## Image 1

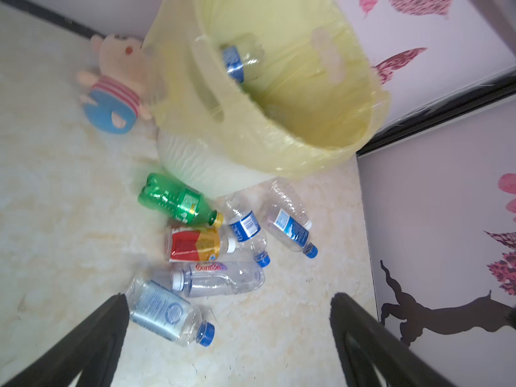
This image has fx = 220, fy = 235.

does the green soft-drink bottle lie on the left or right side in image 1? left
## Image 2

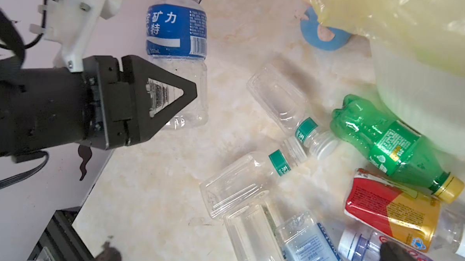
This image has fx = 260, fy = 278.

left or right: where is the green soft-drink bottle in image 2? right
